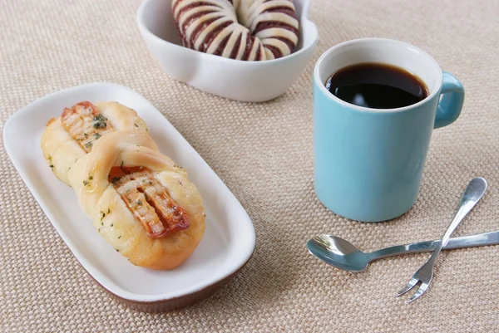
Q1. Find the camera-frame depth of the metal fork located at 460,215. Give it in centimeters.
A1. Approx. 56.8 centimeters

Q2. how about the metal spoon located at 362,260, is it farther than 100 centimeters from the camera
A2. Nope

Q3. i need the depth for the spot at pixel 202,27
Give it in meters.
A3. Approx. 0.642 meters

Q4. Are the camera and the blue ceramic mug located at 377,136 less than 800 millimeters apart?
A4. Yep

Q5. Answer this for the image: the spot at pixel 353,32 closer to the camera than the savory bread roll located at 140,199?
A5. Nope

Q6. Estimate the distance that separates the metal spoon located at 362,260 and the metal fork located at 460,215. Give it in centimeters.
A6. Approx. 7.3 centimeters

